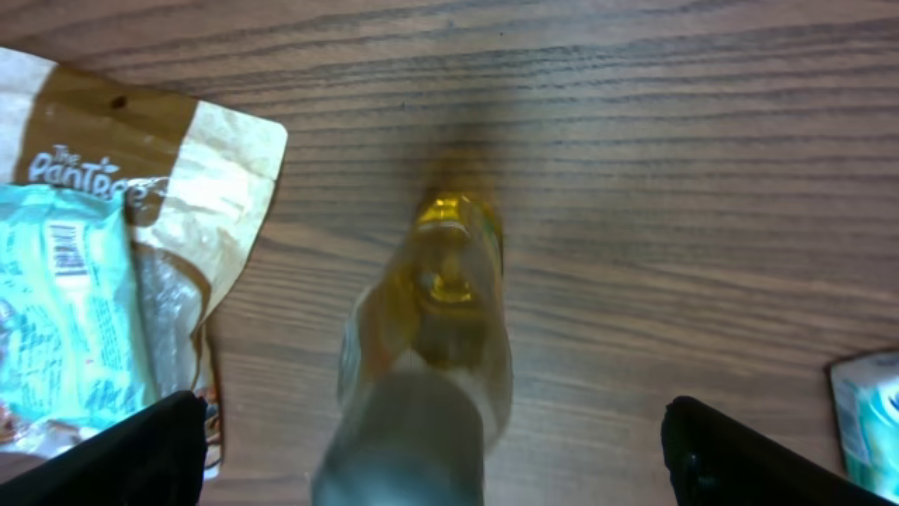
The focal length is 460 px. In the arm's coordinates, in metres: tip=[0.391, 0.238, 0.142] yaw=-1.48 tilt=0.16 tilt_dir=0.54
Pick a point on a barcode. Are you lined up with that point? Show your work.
Barcode: pixel (66, 232)
Going straight down, the gripper lands at: (466, 241)
Offset right in the picture ≈ -0.172 m
Offset up in the picture ≈ 0.012 m
Picture right, in the arm's axes = (cos(yaw), sin(yaw)) = (cos(-1.48), sin(-1.48)) = (0.091, -0.996)
Picture up, in the arm's axes = (-sin(yaw), cos(yaw)) = (0.996, 0.091)
Move = offset right × picture right + offset up × picture up = -0.172 × (0.091, -0.996) + 0.012 × (0.996, 0.091) = (-0.004, 0.172) m
New position = tip + move = (0.391, 0.238) + (-0.004, 0.172) = (0.387, 0.410) m
Length of the move = √((-0.004)² + 0.172²) = 0.172 m
Lined up (within 0.02 m)? 0.172 ≥ 0.02, so no
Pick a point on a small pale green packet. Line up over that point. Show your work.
Small pale green packet: pixel (76, 380)
Going straight down, the gripper lands at: (466, 241)
Offset right in the picture ≈ -0.190 m
Offset up in the picture ≈ -0.064 m
Picture right, in the arm's axes = (cos(yaw), sin(yaw)) = (cos(-1.48), sin(-1.48)) = (0.091, -0.996)
Picture up, in the arm's axes = (-sin(yaw), cos(yaw)) = (0.996, 0.091)
Move = offset right × picture right + offset up × picture up = -0.190 × (0.091, -0.996) + (-0.064) × (0.996, 0.091) = (-0.081, 0.183) m
New position = tip + move = (0.391, 0.238) + (-0.081, 0.183) = (0.310, 0.421) m
Length of the move = √((-0.081)² + 0.183²) = 0.200 m
Already lined up (within 0.02 m)? 0.200 ≥ 0.02, so no
